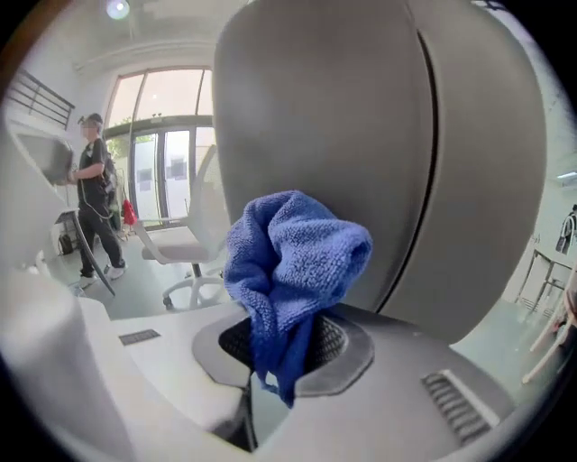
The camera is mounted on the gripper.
Prompt: What depth does the camera see the spot at (202, 258) at? No need to be exact.
Response: 59 cm.

Prompt: What depth does the camera see the spot at (208, 143) at? No need to be exact.
Response: 289 cm.

Prompt: What depth does the camera see the spot at (176, 144) at? No need to be exact.
Response: 249 cm.

Prompt: What depth does the camera see the spot at (171, 166) at? No need to be exact.
Response: 258 cm.

Prompt: What depth does the camera see the spot at (198, 131) at? No need to be exact.
Response: 267 cm.

